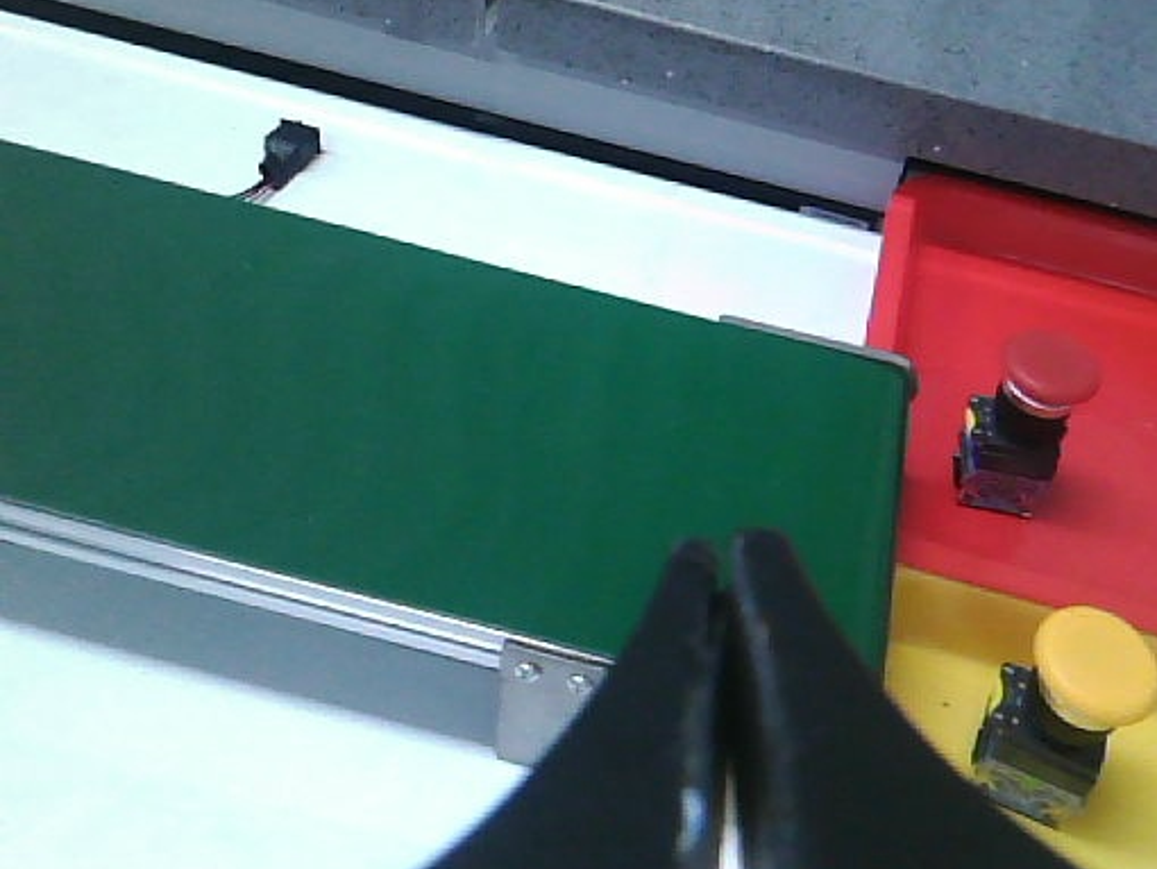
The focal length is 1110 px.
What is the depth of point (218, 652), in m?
0.374
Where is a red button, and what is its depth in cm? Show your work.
Pixel: (1051, 368)
Edge pixels: (1006, 369), (1099, 369)
Span in pixels = 1099 - 1006 = 93 px
True span ~ 3.7 cm
Depth = focal length * true span / span in pixels = 1110 * 3.7 / 93 = 44.2 cm
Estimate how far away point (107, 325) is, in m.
0.378
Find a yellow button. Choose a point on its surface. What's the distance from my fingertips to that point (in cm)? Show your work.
Where the fingertips would meet: at (747, 625), depth ~ 11.7 cm
Yellow button: at (1096, 668), depth ~ 33.5 cm
Forward = object depth - fingertip depth = 33.5 - 11.7 = 21.8 cm
Right of the fingertips ~ 10.9 cm
Down from the fingertips ~ 7.2 cm
Total distance = sqrt(forward**2 + right**2 + down**2) = sqrt(21.8**2 + 10.9**2 + 7.2**2) = 25.4 cm
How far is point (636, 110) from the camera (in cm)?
59.1
